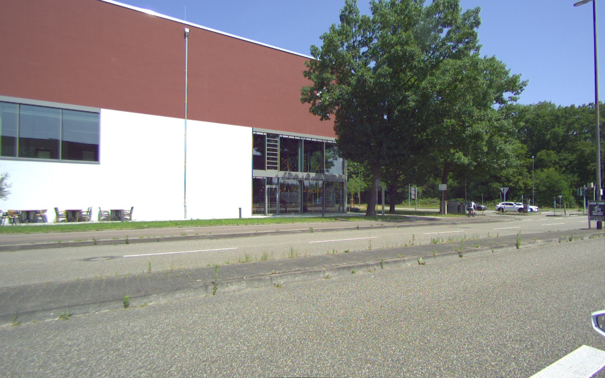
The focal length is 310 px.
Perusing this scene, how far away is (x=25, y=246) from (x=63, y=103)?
1349cm

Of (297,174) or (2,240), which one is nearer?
(2,240)

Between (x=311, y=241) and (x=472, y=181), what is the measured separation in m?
74.7

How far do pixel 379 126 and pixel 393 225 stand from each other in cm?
733

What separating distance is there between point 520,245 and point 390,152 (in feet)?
53.4

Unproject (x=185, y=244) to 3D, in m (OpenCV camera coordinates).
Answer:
(-3.84, 1.66, 9.97)

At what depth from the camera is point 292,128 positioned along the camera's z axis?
28.3 metres

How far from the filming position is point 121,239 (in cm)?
1133

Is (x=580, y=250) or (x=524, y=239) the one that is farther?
(x=524, y=239)

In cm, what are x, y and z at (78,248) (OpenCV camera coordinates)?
(-701, 169, 960)

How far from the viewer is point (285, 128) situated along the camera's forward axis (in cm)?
2787

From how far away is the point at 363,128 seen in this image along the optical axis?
21410 mm

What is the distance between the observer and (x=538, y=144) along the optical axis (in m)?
78.9

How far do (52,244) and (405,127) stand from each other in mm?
21375

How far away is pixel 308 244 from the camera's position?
9802 millimetres

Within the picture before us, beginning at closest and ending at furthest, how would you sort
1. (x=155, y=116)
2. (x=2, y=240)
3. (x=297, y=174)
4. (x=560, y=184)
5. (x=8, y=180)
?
1. (x=2, y=240)
2. (x=8, y=180)
3. (x=155, y=116)
4. (x=297, y=174)
5. (x=560, y=184)

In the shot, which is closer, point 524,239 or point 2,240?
point 524,239

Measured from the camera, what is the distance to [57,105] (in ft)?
63.8

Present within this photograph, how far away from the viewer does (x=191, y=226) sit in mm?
14760

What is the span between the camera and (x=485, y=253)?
7.60 metres

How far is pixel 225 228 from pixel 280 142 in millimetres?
21018

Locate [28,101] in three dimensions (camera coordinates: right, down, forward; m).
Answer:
(-16.73, -5.20, 18.76)

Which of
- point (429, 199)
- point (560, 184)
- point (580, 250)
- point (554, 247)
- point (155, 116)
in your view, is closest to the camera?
point (580, 250)
